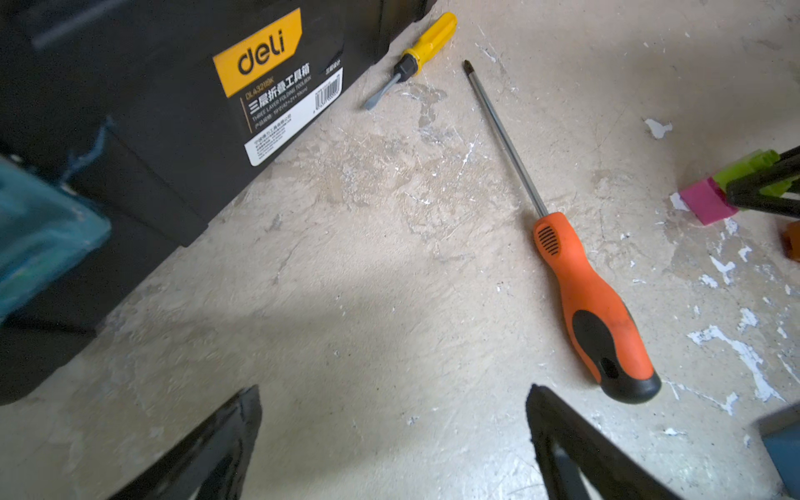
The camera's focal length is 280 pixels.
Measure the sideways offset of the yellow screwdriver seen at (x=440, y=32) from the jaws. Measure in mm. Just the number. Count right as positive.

+36

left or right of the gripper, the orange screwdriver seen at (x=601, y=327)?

right

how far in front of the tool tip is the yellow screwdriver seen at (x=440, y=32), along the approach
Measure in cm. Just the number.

22.3

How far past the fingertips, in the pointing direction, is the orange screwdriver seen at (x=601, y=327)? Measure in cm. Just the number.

5.8

